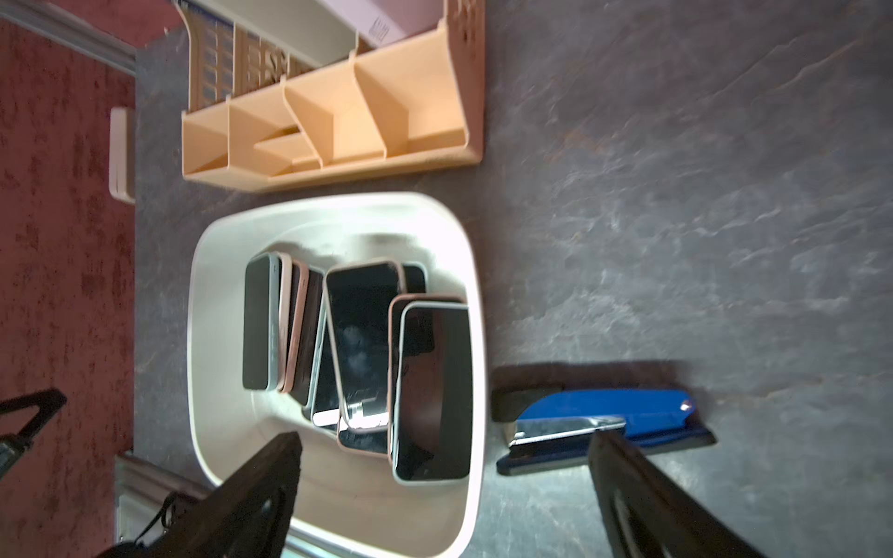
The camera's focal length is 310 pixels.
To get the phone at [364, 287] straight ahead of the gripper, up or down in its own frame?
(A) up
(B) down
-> B
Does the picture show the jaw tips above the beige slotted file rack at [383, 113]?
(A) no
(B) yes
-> A
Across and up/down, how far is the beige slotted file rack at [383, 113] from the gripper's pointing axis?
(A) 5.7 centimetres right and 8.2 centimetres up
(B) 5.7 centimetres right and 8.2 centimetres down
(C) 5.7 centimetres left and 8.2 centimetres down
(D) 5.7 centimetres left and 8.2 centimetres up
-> D
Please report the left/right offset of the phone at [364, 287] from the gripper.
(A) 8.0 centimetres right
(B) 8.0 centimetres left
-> B
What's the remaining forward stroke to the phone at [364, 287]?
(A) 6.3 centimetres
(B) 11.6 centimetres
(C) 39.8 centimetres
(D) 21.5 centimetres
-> D
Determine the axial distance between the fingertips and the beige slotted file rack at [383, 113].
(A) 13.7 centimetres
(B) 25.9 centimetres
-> B
